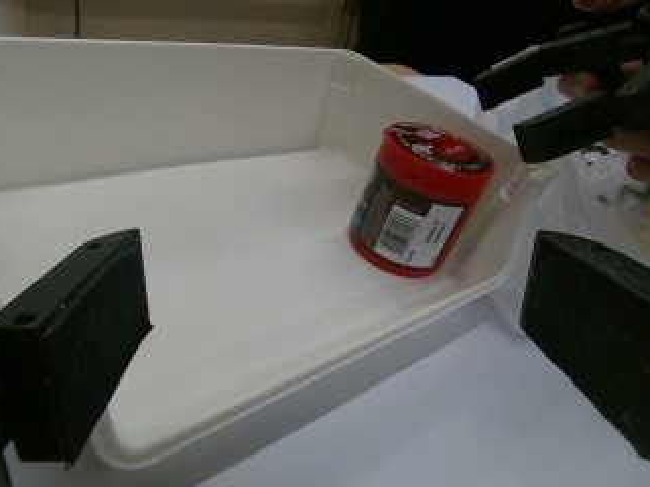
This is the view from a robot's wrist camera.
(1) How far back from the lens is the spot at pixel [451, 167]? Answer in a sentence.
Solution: The depth is 23.5 cm.
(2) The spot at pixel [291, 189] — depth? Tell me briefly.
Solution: 32.1 cm, roughly.
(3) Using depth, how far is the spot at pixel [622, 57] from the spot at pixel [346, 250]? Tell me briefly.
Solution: Straight line: 18.9 cm.
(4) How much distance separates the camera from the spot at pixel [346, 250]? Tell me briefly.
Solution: Roughly 28.3 cm.
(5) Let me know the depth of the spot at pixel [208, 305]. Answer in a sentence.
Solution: I'd estimate 21.9 cm.
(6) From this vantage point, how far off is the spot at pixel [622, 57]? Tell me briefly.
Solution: 25.8 cm or so.
